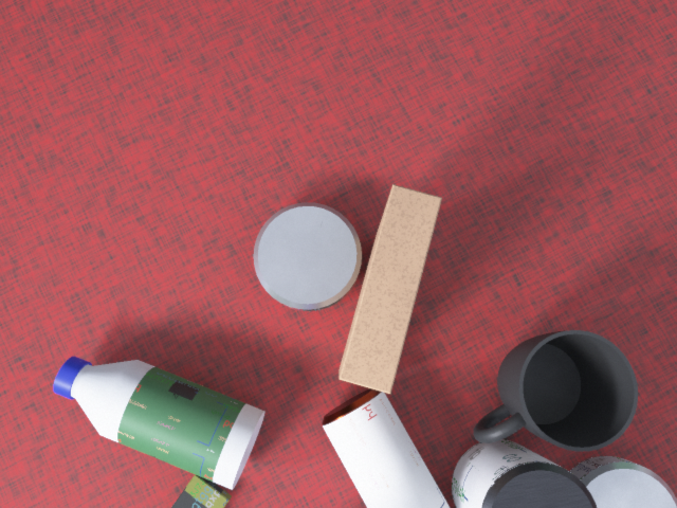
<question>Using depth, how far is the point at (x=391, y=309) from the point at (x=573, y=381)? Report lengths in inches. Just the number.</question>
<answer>9.0</answer>
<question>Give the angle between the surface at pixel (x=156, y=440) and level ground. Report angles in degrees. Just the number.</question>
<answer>27</answer>
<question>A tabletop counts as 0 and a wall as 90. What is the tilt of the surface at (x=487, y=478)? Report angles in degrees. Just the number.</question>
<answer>90</answer>
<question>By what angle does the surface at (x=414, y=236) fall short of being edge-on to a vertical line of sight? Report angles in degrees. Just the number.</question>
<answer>90</answer>
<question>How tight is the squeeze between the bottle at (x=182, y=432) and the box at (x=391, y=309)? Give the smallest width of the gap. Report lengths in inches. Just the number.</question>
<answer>2.5</answer>
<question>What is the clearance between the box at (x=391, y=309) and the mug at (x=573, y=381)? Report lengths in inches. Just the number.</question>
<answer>3.1</answer>
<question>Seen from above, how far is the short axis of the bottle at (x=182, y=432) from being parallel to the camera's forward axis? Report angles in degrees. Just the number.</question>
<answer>21</answer>
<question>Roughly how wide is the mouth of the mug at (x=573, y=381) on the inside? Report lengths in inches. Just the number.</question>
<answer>3.0</answer>
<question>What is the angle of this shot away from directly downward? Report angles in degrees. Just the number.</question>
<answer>9</answer>
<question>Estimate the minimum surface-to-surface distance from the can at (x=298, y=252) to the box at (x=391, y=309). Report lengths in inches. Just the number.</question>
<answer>0.2</answer>
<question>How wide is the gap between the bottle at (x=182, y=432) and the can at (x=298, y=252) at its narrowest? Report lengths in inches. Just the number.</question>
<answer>3.1</answer>
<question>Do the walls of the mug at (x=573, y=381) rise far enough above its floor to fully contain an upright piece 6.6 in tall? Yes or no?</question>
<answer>no</answer>
